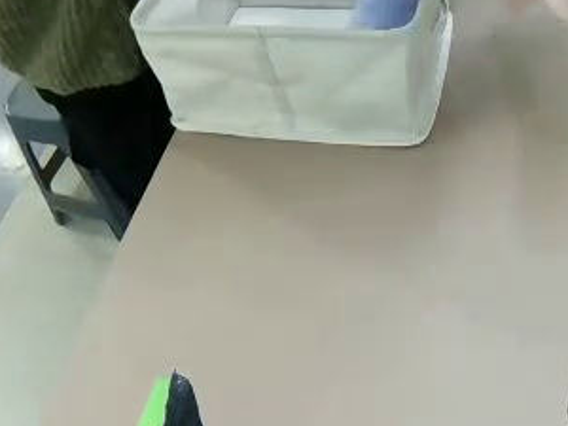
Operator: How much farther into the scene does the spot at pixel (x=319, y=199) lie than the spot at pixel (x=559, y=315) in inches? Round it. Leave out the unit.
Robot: 5
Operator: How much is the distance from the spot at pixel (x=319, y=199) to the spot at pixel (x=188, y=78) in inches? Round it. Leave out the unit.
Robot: 7
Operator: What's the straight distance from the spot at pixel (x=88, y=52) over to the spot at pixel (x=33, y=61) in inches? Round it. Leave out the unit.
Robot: 3
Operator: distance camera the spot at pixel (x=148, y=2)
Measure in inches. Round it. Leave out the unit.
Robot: 26
